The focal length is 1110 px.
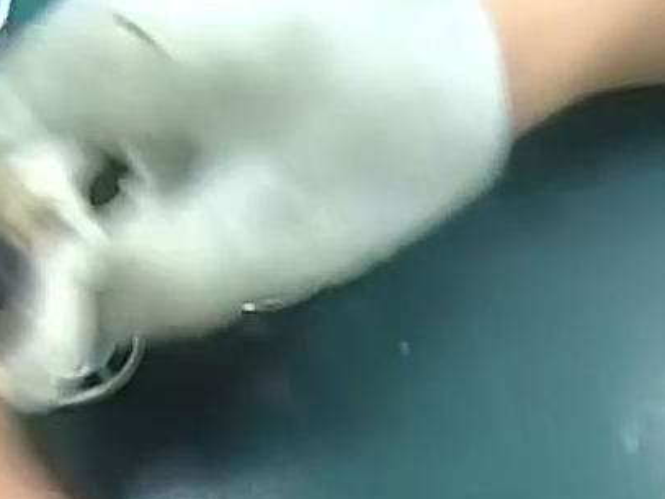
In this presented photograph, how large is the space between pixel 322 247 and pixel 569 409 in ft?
0.42

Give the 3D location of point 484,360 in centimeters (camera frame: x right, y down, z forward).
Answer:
(4.4, 3.2, 32.9)

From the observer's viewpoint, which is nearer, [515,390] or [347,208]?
[347,208]

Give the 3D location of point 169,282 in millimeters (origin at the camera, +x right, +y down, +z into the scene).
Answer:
(-32, 6, 216)

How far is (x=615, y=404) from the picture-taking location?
32.6cm

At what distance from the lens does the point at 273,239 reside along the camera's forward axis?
8.70 inches

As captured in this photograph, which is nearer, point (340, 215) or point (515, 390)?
point (340, 215)

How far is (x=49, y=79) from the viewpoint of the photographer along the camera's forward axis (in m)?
0.20

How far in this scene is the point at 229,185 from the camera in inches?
8.42

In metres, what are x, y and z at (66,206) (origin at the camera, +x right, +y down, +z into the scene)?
(-0.049, -0.008, 0.201)

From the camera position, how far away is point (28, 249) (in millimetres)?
192

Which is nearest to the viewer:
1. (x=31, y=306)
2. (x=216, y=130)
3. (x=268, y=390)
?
(x=31, y=306)

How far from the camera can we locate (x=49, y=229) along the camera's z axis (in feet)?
0.65

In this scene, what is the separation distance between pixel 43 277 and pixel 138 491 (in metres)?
0.14

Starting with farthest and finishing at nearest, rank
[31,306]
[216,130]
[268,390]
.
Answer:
1. [268,390]
2. [216,130]
3. [31,306]

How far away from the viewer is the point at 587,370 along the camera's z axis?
1.081ft

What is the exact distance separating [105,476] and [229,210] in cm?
12.4

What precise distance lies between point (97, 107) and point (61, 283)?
33 millimetres

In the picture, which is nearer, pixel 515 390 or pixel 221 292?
pixel 221 292

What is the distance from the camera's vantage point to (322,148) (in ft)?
0.71

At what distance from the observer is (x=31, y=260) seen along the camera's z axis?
0.19 meters

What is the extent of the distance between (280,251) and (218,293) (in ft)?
0.05
